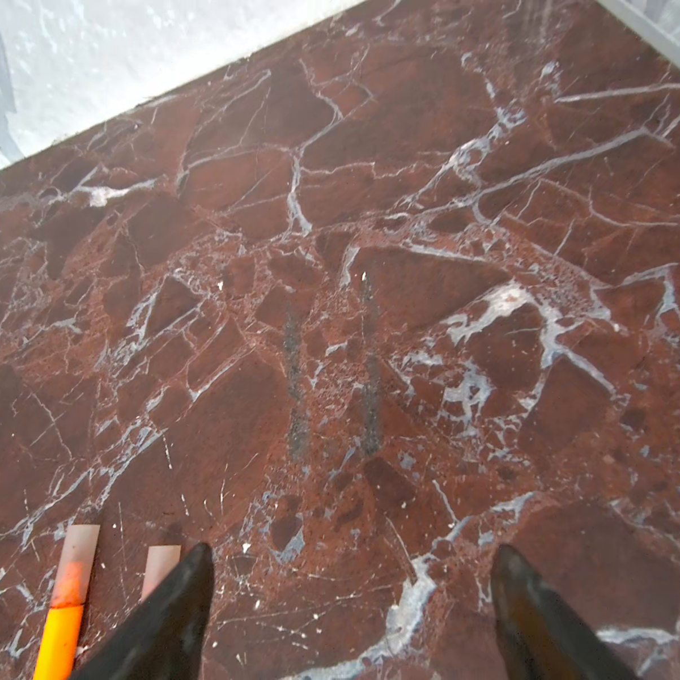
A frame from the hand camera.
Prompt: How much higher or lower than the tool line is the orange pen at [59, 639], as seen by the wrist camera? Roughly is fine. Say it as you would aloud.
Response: down by twelve centimetres

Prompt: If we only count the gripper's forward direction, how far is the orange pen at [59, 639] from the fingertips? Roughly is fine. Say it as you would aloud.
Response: five centimetres

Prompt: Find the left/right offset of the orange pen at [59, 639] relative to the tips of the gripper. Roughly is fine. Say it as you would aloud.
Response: left by fourteen centimetres

